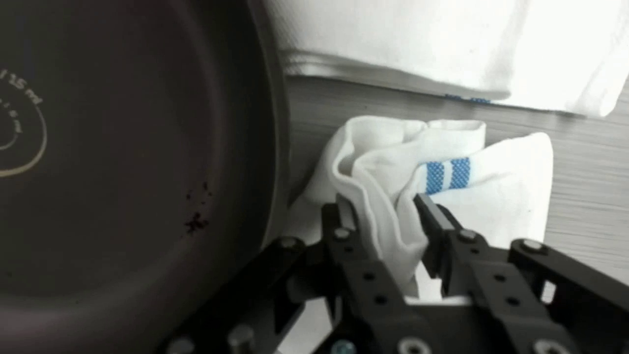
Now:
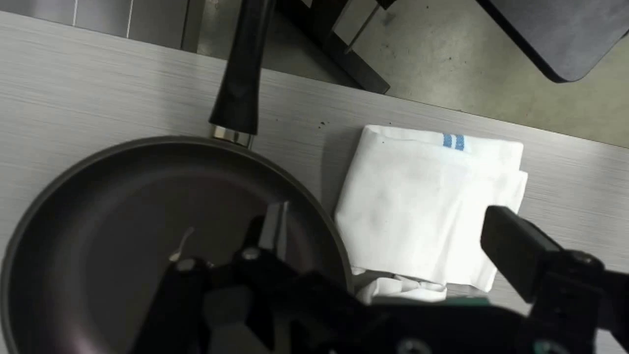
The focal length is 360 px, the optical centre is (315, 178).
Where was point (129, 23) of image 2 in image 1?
out of view
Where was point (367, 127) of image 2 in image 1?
out of view
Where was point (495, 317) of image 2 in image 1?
on the gripper
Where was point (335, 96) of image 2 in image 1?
out of view
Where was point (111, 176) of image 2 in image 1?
out of view
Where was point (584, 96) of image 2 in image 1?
out of view
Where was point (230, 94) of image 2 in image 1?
out of view
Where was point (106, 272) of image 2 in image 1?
out of view
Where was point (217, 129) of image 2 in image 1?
out of view
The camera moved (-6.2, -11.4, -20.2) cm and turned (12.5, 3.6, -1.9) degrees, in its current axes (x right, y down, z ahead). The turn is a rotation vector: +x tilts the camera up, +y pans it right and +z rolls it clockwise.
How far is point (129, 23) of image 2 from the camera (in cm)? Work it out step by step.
In image 1: out of view, so can't triangulate
Depth by eye: about 72.9 cm
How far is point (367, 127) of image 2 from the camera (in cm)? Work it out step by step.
In image 1: out of view, so can't triangulate
Depth by eye: about 37.9 cm
